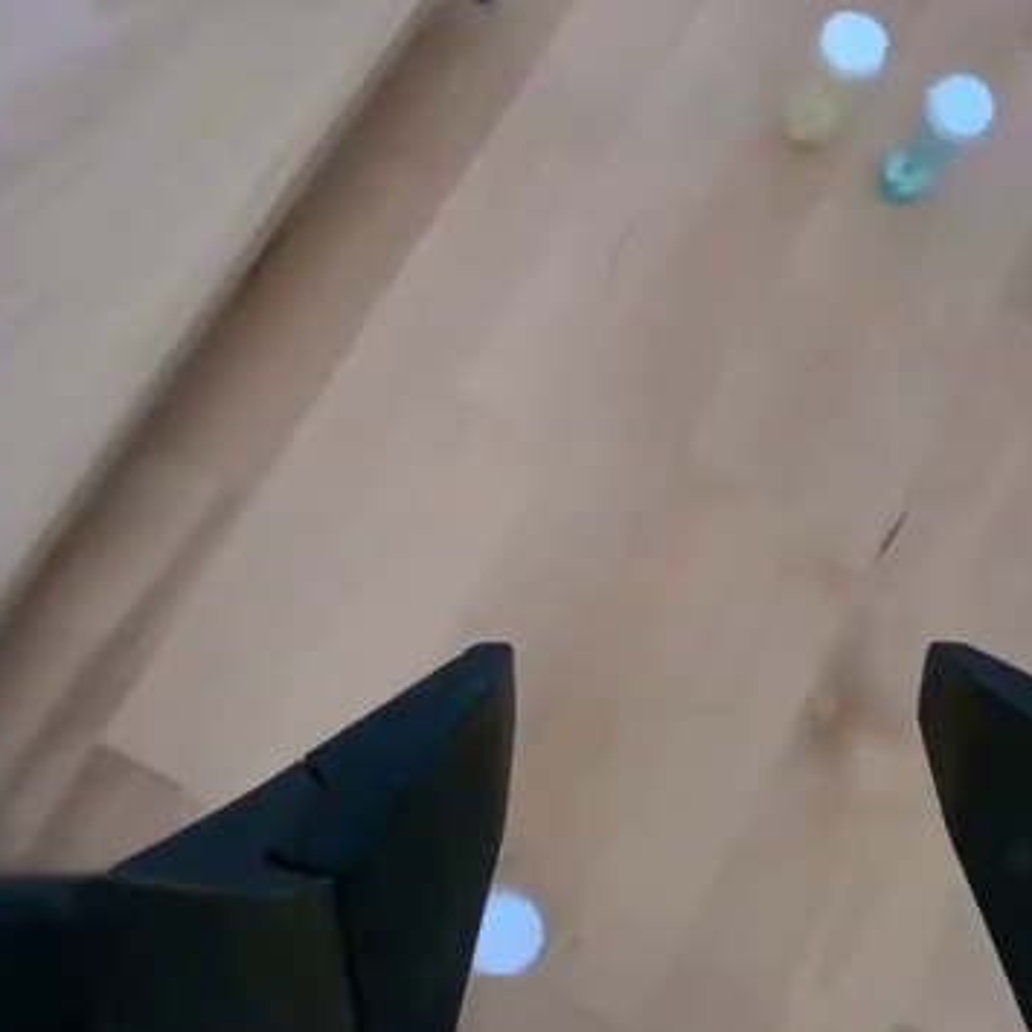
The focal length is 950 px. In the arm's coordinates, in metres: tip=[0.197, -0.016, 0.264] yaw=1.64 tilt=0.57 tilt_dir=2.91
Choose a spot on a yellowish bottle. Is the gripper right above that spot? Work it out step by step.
Yellowish bottle: pixel (867, 45)
Where the gripper would land: (528, 712)
Gap right in the image: about 0.125 m
Gap up in the image: about 0.261 m
Image right, in the arm's axes = (cos(yaw), sin(yaw)) = (cos(1.64), sin(1.64)) = (-0.069, 0.998)
Image up, in the arm's axes = (-sin(yaw), cos(yaw)) = (-0.998, -0.069)
Move = gap right * image right + gap up * image up = 0.125 * (-0.069, 0.998) + 0.261 * (-0.998, -0.069) = (-0.269, 0.107) m
Target = tip + move = (0.197, -0.016) + (-0.269, 0.107) = (-0.072, 0.091) m
Length of the move = sqrt((-0.269)^2 + 0.107^2) = 0.289 m
Lined up (within 0.02 m)? 0.289 >= 0.02, so no
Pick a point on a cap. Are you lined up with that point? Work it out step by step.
Cap: pixel (957, 100)
Where the gripper would land: (528, 712)
Gap right in the image: about 0.163 m
Gap up in the image: about 0.240 m
Image right, in the arm's axes = (cos(yaw), sin(yaw)) = (cos(1.64), sin(1.64)) = (-0.069, 0.998)
Image up, in the arm's axes = (-sin(yaw), cos(yaw)) = (-0.998, -0.069)
Move = gap right * image right + gap up * image up = 0.163 * (-0.069, 0.998) + 0.240 * (-0.998, -0.069) = (-0.251, 0.146) m
Target = tip + move = (0.197, -0.016) + (-0.251, 0.146) = (-0.054, 0.130) m
Length of the move = sqrt((-0.251)^2 + 0.146^2) = 0.290 m
Lined up (within 0.02 m)? 0.290 >= 0.02, so no
